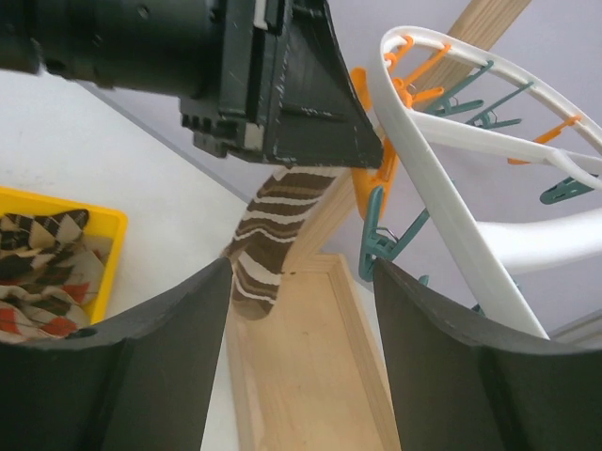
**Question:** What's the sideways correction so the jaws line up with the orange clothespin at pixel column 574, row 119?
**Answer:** 26.1 cm right.

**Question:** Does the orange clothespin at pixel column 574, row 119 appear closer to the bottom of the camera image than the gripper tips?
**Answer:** No.

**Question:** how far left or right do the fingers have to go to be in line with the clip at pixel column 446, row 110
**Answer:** 15.0 cm right.

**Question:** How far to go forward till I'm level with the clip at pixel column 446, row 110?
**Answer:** 25.5 cm.

